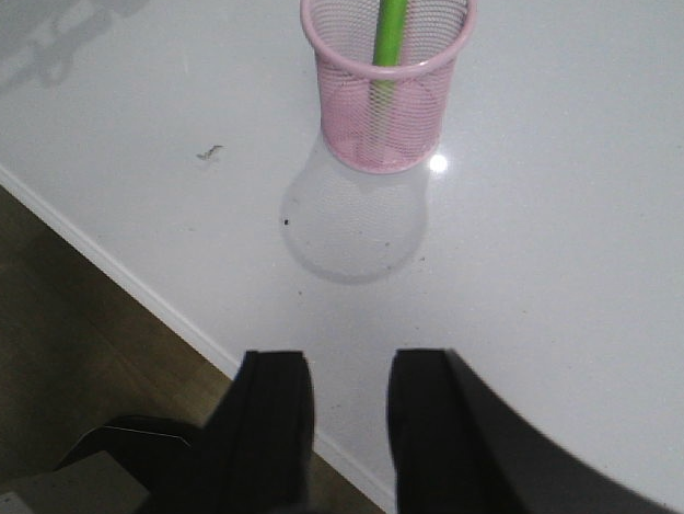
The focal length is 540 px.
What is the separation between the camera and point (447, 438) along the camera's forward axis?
87 mm

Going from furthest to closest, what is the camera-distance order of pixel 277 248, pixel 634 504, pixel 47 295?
1. pixel 47 295
2. pixel 277 248
3. pixel 634 504

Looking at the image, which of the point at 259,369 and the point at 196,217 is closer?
the point at 259,369

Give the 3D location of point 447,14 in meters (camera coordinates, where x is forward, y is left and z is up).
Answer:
(0.297, -0.058, 0.134)

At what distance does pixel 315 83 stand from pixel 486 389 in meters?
0.330

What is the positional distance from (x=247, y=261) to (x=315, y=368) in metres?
0.080

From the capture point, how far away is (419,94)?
0.947ft

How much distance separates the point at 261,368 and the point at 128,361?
114.3cm

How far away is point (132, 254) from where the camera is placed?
1.114ft

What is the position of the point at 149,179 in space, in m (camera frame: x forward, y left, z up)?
(0.361, 0.129, 0.052)

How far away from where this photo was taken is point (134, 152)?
0.369 m

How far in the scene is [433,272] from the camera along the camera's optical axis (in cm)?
32.9

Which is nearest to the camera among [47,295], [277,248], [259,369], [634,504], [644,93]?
[634,504]

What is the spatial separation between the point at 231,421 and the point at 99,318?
3.972ft

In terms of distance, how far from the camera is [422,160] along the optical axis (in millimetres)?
359

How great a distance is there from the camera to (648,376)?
301 millimetres

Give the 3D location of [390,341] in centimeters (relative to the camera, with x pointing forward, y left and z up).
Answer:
(31.3, -2.8, -4.9)

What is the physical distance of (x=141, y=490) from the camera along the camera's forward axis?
2.847ft

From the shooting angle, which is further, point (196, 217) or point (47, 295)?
point (47, 295)

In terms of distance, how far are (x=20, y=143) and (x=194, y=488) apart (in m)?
0.378

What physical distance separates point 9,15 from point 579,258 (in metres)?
0.459

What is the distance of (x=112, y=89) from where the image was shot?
1.283 feet

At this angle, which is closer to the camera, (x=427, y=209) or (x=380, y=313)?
(x=380, y=313)
